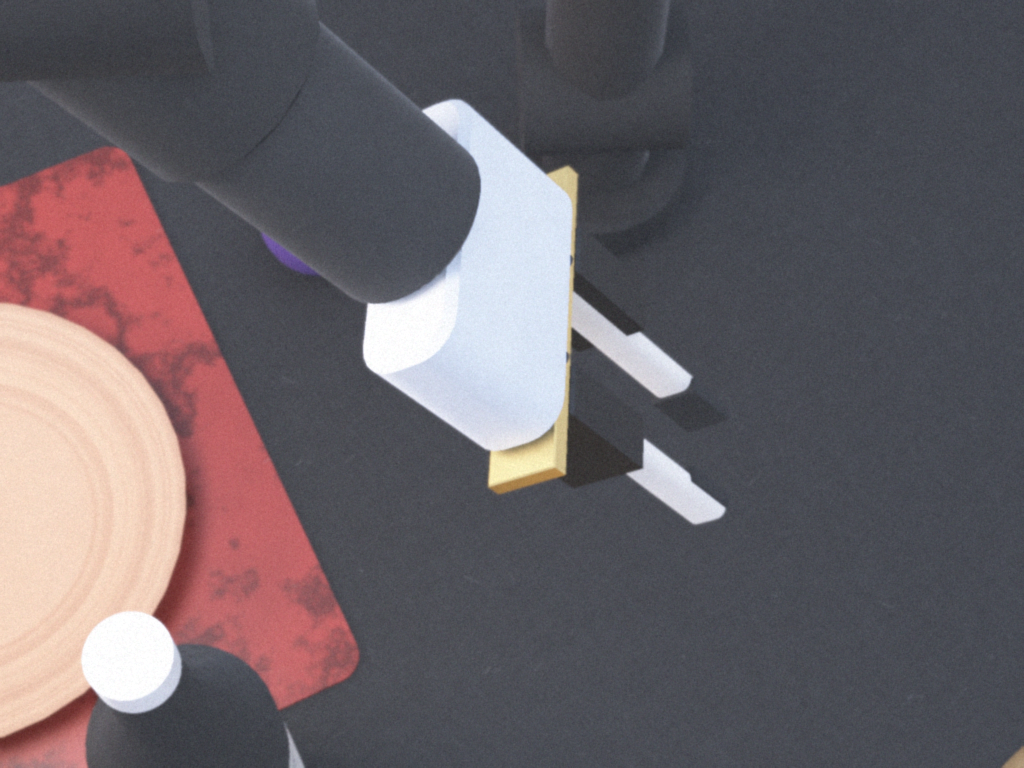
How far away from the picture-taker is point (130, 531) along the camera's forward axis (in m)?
0.920

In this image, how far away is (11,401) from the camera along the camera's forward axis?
957mm

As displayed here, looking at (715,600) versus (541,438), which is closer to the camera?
(541,438)

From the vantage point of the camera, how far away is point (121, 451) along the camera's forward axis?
3.078 ft

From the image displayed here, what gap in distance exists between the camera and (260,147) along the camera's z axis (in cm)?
43.2

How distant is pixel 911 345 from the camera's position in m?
0.983

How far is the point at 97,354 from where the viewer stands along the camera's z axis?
37.42 inches

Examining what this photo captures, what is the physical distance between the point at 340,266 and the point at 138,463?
491 mm

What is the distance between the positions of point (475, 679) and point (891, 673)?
0.210 metres

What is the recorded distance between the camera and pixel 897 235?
101.1cm

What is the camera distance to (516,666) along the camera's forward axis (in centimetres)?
90.6

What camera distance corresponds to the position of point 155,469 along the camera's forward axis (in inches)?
36.49

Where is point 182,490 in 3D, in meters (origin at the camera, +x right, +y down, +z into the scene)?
(-0.168, 0.054, 0.916)

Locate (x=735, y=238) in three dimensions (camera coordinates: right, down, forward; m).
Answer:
(0.125, -0.082, 1.010)

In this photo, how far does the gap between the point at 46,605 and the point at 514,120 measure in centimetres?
36.3

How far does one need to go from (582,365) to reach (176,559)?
240mm

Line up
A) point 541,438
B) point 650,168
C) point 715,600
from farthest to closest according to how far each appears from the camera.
point 650,168
point 715,600
point 541,438

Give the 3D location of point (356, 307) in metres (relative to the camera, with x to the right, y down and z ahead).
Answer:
(-0.086, -0.042, 0.990)

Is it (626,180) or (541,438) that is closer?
(541,438)

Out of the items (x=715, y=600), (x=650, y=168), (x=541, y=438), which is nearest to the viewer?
(x=541, y=438)

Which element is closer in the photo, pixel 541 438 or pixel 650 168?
pixel 541 438

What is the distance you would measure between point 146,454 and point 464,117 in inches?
18.62
